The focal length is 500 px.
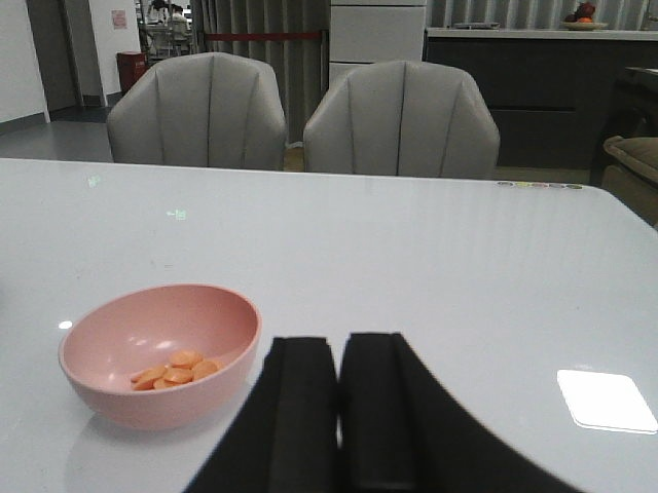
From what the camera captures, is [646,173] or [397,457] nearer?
[397,457]

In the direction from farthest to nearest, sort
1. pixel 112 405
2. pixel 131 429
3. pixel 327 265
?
pixel 327 265 → pixel 131 429 → pixel 112 405

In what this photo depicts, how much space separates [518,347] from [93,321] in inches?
13.92

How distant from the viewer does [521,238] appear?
67.3 cm

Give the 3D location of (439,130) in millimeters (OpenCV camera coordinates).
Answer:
(286, -261, 1273)

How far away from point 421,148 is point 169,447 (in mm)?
1082

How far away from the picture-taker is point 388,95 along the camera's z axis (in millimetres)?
1312

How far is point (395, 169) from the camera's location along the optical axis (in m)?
1.339

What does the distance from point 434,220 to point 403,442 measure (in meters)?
0.660

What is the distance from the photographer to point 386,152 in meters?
1.328

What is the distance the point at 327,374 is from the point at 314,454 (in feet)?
0.081

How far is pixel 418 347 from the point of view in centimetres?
44.7

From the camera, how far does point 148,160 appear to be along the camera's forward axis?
4.543 ft

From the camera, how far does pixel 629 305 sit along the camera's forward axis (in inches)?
20.56

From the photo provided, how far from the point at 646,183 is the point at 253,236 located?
1.194 metres

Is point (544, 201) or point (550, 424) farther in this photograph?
point (544, 201)

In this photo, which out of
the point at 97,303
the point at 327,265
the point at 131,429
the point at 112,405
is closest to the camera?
the point at 112,405

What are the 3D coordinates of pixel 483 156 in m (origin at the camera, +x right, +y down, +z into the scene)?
(0.370, -0.183, 1.187)

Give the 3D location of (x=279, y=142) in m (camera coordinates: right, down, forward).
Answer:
(-0.118, -0.236, 1.288)

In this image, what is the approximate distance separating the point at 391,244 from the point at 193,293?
0.299 metres

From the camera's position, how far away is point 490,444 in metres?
0.080

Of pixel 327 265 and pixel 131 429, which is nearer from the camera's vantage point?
pixel 131 429

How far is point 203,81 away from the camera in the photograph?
1.402m
